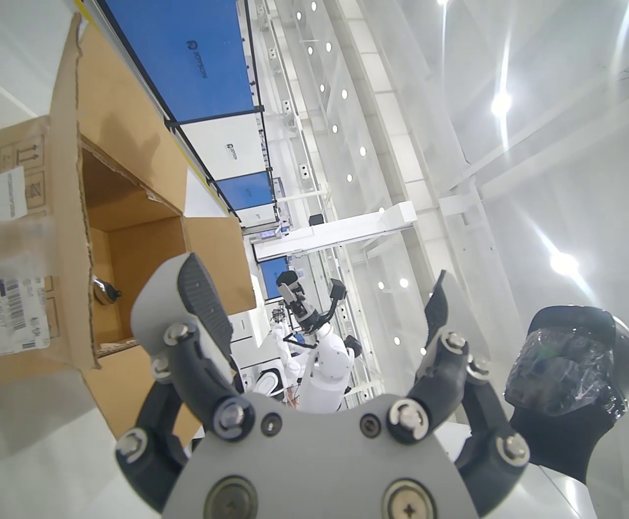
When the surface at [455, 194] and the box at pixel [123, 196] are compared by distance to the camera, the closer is the box at pixel [123, 196].
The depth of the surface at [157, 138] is 37 centimetres.
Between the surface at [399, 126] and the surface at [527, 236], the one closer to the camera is the surface at [527, 236].
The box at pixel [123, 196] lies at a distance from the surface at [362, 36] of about 737 centimetres.
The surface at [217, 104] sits 249 centimetres from the camera.
